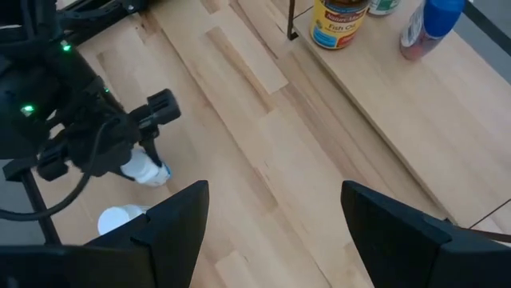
Prompt: Say whether the arm needs to shift left or right to align with the blue-capped bottle @ 435,17.
Response: right

Prompt: What's the left-right separation from the fingertips to the white bottle @ 152,175?
Response: left: 16.0 cm

Prompt: Going by the picture from the wrist, should the gripper shift up or shift down to point at the blue-capped bottle @ 435,17?
Response: up

Prompt: Advance the TCP 14 cm along its approach direction: would it remain short of the blue-capped bottle @ 435,17?
Response: yes

Prompt: How far ahead, along the approach direction, is the white bottle @ 152,175 from the gripper fingers?
Response: 24.1 cm

